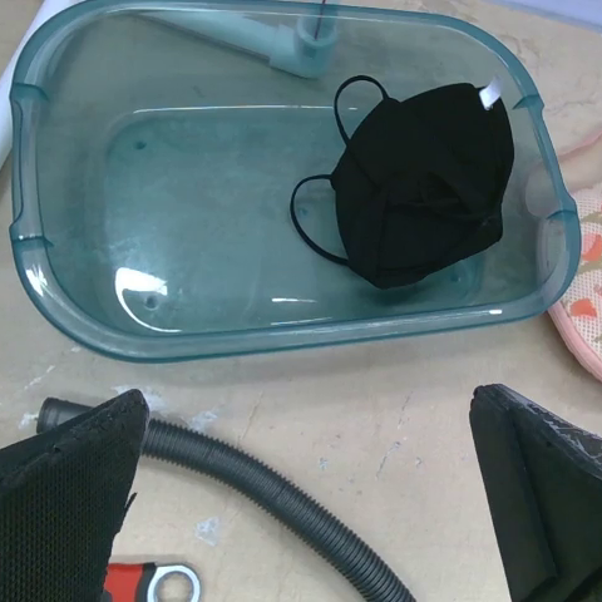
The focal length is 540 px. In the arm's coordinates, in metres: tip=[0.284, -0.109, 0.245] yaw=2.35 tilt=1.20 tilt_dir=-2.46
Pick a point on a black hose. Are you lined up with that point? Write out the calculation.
Black hose: at (179, 445)
Where the gripper would land if lowered straight down: (251, 460)
Gap right in the image ≈ -0.045 m
Gap up in the image ≈ 0.008 m
Image right, in the arm's axes = (cos(yaw), sin(yaw)) = (cos(2.35), sin(2.35)) = (-0.703, 0.711)
Image up, in the arm's axes = (-sin(yaw), cos(yaw)) = (-0.711, -0.703)
Move = gap right * image right + gap up * image up = -0.045 * (-0.703, 0.711) + 0.008 * (-0.711, -0.703) = (0.026, -0.038) m
Target = tip + move = (0.284, -0.109) + (0.026, -0.038) = (0.310, -0.147) m
Length of the move = sqrt(0.026^2 + (-0.038)^2) = 0.046 m
Lined up (within 0.02 m)? 0.046 >= 0.02, so no
